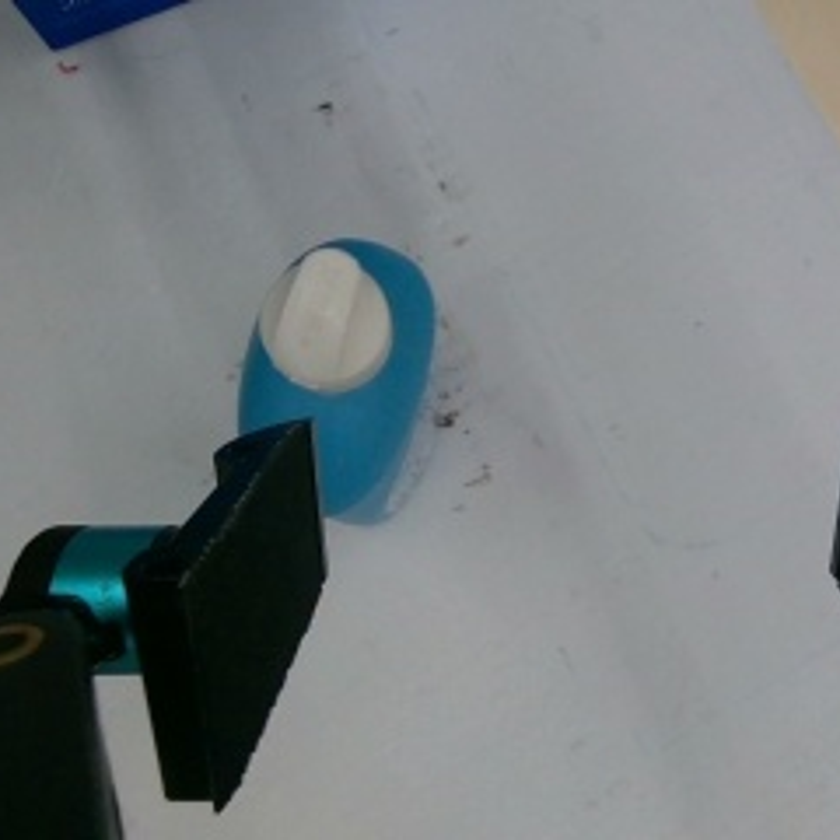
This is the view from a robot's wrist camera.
The white cap at 327,316 is approximately 32 millimetres in width.
Looking through the camera, the white cap at 327,316 is about 186 millimetres away.
